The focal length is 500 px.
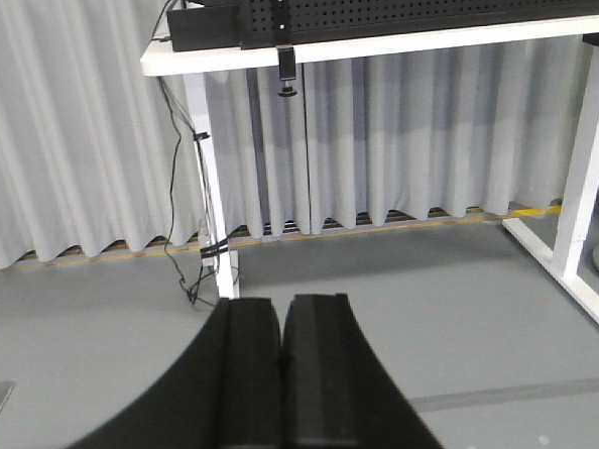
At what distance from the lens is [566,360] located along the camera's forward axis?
1.32 m

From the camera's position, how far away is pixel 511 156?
1.82 m

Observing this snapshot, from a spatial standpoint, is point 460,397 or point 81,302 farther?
point 81,302

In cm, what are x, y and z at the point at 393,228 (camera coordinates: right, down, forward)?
(36.2, 1.6, 192.2)

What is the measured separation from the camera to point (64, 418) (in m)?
1.22

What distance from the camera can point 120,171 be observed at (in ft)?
5.52

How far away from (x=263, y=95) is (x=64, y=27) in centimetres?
63.9

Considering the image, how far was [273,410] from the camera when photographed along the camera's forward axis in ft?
0.27

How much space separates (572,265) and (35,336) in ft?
5.39

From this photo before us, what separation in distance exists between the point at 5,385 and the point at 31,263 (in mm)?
608

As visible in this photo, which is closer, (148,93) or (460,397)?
(460,397)

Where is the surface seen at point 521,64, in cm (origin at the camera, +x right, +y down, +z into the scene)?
(73.3, -53.0, 164.9)

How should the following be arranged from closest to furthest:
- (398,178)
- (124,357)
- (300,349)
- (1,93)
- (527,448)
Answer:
(300,349) < (527,448) < (124,357) < (1,93) < (398,178)

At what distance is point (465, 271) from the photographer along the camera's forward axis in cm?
167.1

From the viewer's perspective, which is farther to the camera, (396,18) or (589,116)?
(589,116)

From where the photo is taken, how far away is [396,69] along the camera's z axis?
165.6cm

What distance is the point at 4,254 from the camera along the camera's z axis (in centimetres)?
175.1

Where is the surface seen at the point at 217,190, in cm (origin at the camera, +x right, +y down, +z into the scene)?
(-21.2, -8.8, 126.8)

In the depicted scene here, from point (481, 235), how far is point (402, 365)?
73.8 centimetres

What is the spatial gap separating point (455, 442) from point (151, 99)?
4.252 ft

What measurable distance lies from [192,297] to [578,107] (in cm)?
149.8

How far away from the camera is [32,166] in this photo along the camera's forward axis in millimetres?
1663

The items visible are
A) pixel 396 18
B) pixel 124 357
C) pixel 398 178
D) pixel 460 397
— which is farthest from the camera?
pixel 398 178
